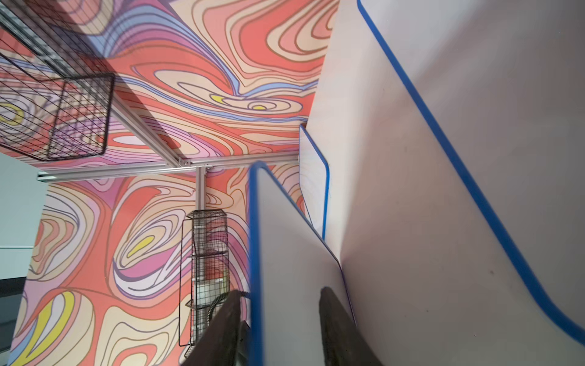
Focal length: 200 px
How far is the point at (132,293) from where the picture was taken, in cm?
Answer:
About 66.3 cm
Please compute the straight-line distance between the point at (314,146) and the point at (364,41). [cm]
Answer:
About 28.4 cm
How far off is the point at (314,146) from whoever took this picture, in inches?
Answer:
About 20.1 in
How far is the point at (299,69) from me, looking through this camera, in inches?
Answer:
About 17.2 in
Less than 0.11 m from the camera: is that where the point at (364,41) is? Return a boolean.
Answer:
False
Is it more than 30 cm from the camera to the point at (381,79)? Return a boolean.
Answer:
False
